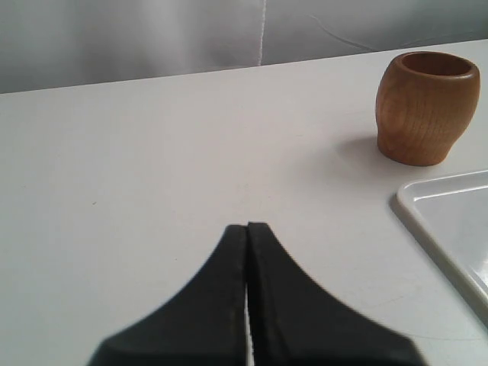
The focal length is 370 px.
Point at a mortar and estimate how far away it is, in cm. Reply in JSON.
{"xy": [426, 107], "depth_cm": 35.3}
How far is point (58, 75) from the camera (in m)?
0.664
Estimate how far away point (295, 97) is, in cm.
55.3
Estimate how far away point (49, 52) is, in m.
0.634
